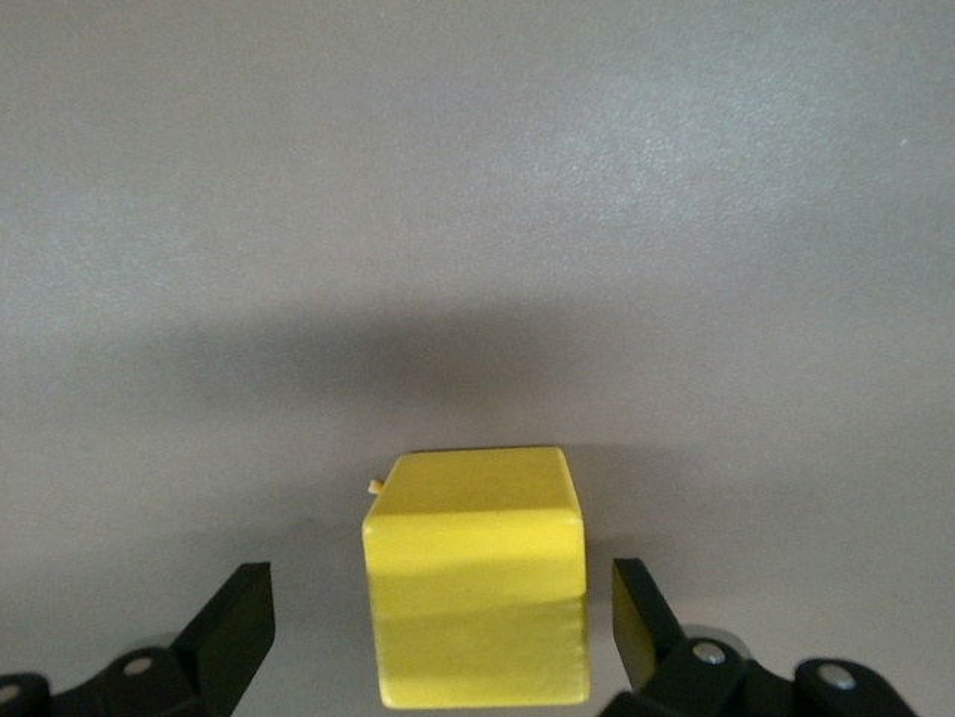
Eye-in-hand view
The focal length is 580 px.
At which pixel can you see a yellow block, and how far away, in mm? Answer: (475, 574), 123 millimeters
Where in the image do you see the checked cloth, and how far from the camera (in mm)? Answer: Not in view.
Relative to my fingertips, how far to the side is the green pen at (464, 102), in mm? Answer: Green pen not visible.
